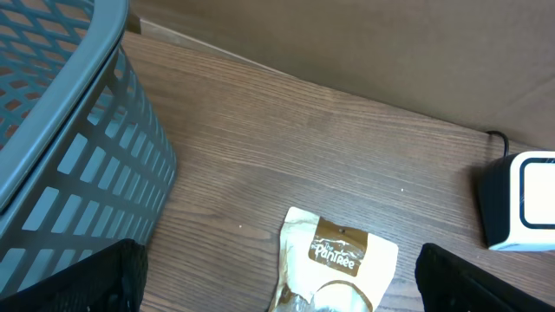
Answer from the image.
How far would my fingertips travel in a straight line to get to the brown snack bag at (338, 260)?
11.4 inches
